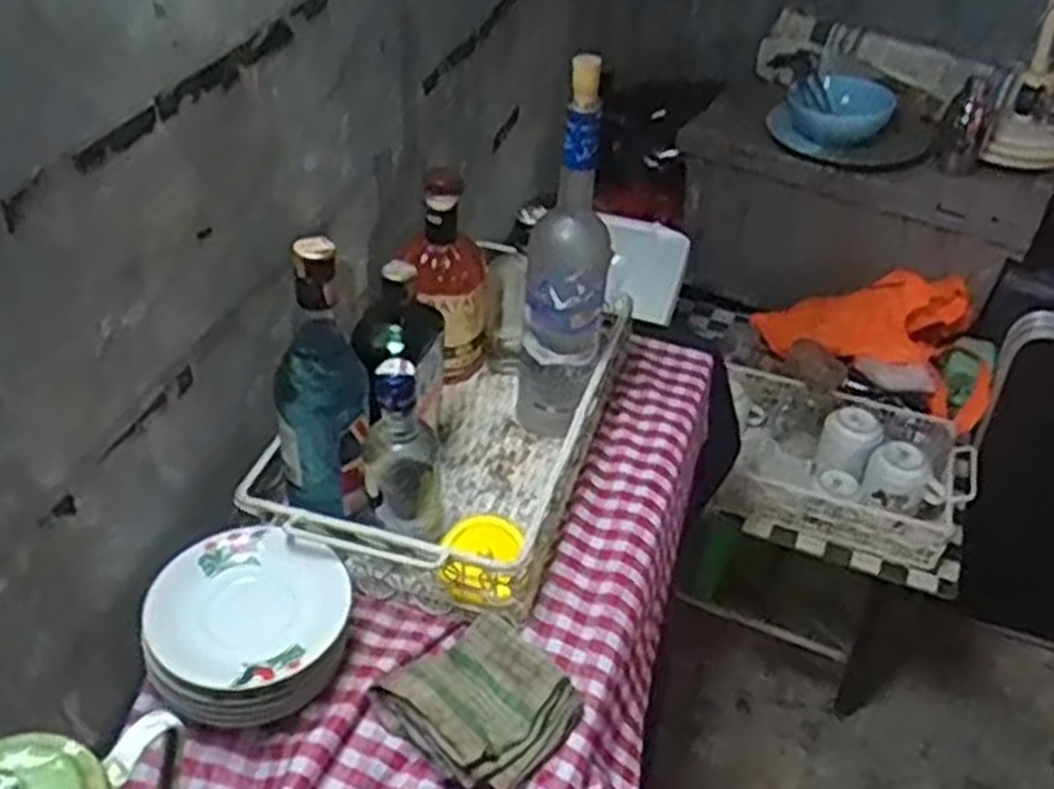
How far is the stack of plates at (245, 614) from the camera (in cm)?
76.2
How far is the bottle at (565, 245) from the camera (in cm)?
90.5
